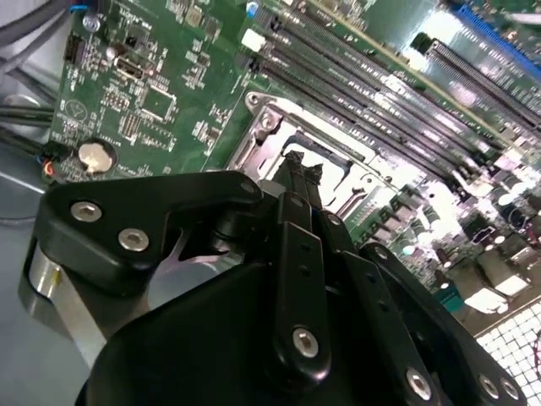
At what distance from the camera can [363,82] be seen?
171 millimetres

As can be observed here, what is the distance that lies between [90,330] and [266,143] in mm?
140

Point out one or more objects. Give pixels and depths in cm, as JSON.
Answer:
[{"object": "shiny cpu cover", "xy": [368, 173], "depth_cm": 19.9}]

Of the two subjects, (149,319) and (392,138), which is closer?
(149,319)

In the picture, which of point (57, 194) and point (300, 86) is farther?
point (300, 86)

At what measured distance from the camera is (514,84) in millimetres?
170

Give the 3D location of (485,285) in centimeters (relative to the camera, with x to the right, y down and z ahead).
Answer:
(14.1, 5.5, 21.7)

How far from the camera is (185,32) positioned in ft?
0.541

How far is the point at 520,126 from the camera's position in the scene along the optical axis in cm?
17.4

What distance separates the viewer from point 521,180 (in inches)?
7.64

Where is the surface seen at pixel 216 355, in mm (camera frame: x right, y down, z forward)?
(-9, 28, 61)

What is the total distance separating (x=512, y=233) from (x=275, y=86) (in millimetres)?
186

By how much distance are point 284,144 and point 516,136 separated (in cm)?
13.0

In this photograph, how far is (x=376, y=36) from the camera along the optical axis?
0.528ft

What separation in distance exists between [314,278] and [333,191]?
0.129m

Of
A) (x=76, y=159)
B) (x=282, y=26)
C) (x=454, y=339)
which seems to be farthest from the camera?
(x=76, y=159)

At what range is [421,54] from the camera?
0.163 meters

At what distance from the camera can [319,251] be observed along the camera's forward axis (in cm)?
9.3
